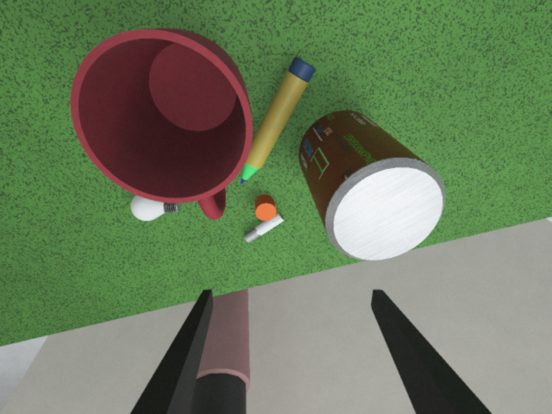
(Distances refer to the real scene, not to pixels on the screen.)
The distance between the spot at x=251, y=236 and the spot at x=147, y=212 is 10.0 centimetres.
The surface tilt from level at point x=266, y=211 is 0°.
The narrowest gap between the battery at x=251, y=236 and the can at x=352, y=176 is 4.4 centimetres.
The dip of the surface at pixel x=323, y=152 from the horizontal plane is 90°.
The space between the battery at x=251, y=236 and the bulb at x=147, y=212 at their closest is 6.8 centimetres.
